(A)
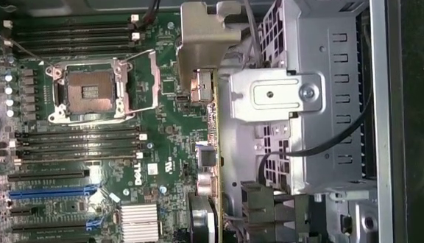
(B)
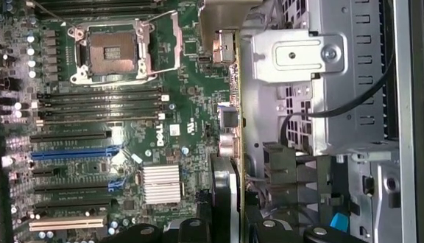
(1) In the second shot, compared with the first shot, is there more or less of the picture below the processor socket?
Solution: more
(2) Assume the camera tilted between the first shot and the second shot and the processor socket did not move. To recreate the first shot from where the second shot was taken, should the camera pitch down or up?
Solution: up
